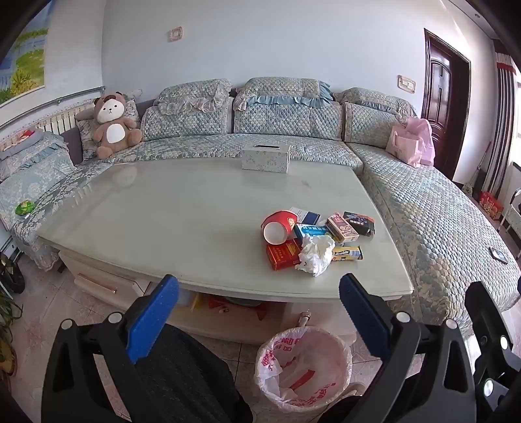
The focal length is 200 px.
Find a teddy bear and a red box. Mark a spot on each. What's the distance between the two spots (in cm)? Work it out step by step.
Teddy bear: pixel (112, 121), depth ≈ 134.8 cm
Red box: pixel (283, 256), depth ≈ 40.3 cm
Gap across the image ≈ 173.3 cm
Depth gap = 134.8 - 40.3 = 94.5 cm
Distance = sqrt(gap across the image^2 + depth gap^2) = sqrt(173.3^2 + 94.5^2) = 197.4 cm
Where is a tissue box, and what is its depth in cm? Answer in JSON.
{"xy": [265, 157], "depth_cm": 75.8}
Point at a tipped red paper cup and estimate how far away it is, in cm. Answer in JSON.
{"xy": [278, 226], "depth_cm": 41.1}
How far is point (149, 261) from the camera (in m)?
0.42
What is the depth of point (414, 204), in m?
0.70
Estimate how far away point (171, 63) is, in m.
1.52
